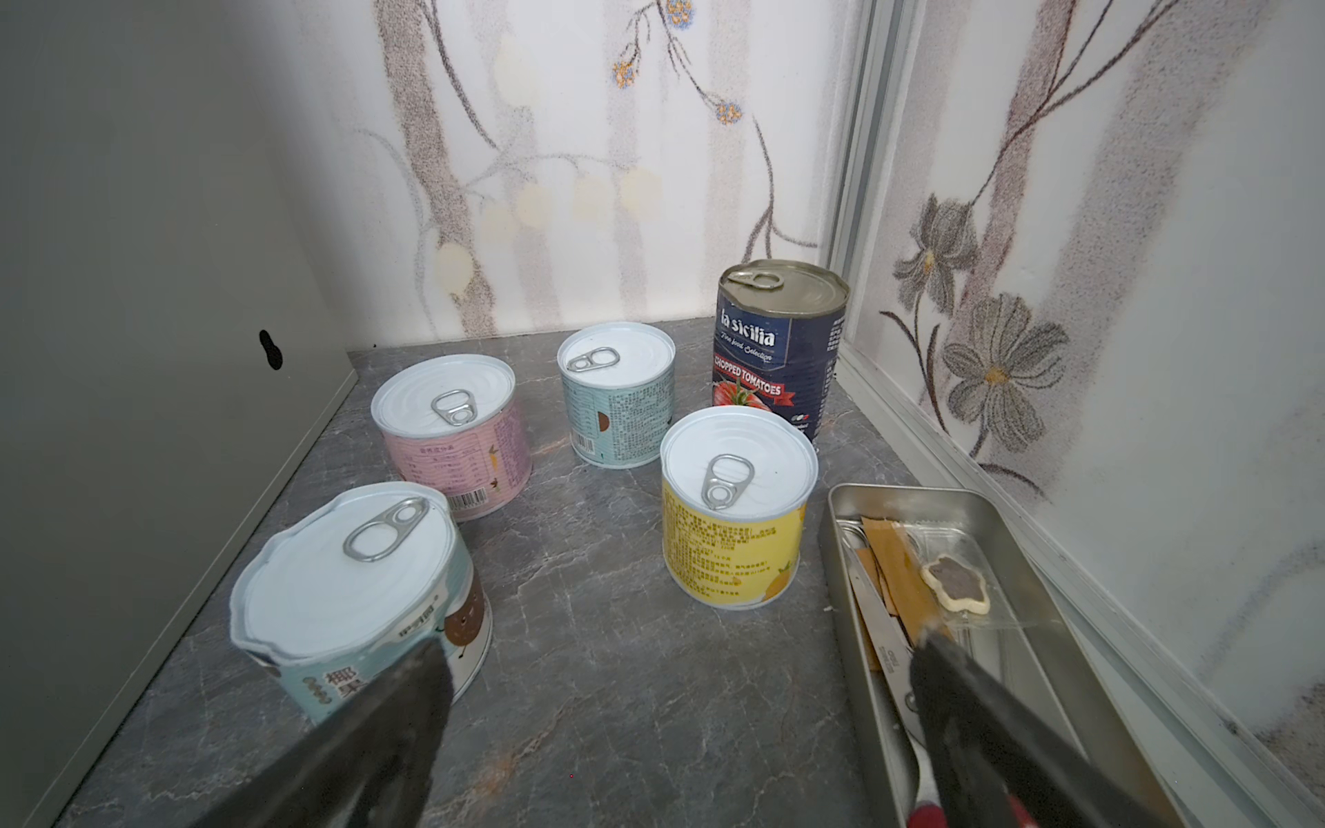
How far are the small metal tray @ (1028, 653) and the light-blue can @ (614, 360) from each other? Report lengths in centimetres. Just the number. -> 25.0
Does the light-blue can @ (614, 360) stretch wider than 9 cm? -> no
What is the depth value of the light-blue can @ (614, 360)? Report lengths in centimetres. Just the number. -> 29.4
